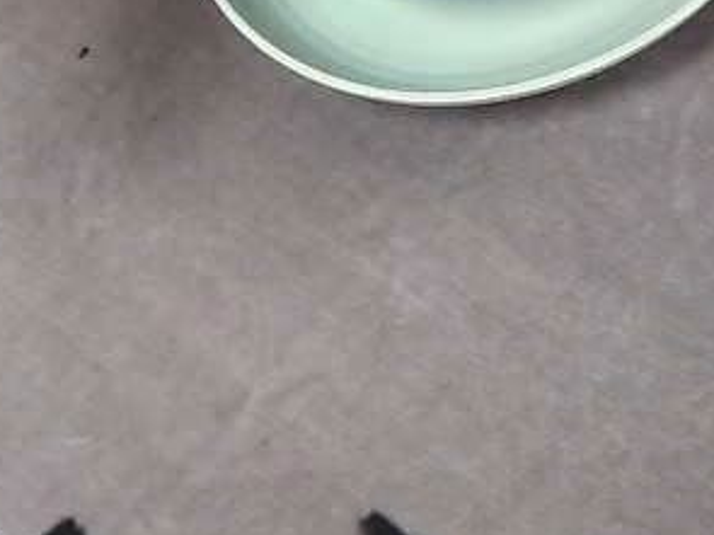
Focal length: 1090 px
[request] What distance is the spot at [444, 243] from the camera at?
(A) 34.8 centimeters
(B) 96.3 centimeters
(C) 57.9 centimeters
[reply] A
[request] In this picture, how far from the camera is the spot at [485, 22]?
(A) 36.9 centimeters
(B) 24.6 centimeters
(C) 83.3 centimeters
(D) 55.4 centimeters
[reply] A
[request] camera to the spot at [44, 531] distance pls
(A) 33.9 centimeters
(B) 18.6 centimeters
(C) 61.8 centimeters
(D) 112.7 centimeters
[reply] A
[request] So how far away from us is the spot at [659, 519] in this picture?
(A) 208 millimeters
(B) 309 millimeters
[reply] B
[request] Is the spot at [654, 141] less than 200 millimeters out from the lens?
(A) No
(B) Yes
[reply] A
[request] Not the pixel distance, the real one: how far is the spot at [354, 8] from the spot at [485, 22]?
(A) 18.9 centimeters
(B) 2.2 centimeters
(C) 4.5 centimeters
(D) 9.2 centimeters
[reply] C
